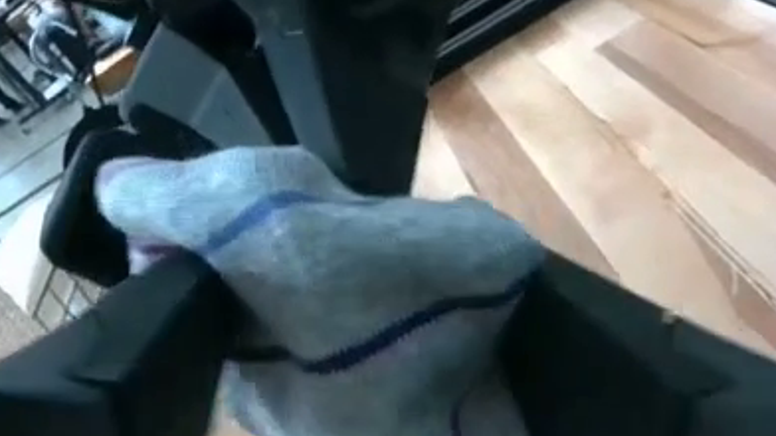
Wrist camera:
The separation between the fingertips and the cloth @ <379, 280> measures 3 cm.
